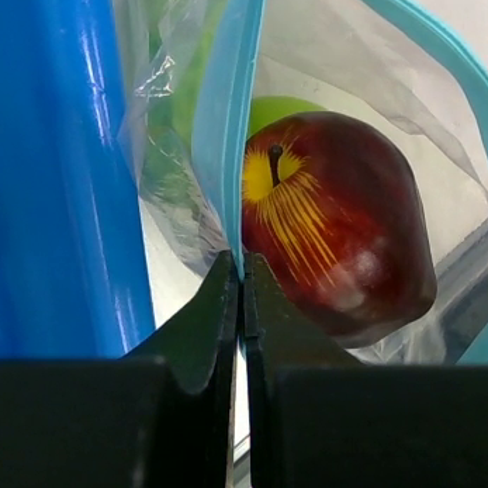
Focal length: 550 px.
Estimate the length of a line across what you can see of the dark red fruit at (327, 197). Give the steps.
Actual size ≈ 8.0 cm
Opposite edges: (313, 112), (354, 346)
Size in pixels = sqrt((354 - 313)^2 + (346 - 112)^2) = 238 px
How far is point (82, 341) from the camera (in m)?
0.169
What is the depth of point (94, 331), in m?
0.156
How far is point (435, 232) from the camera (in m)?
0.422
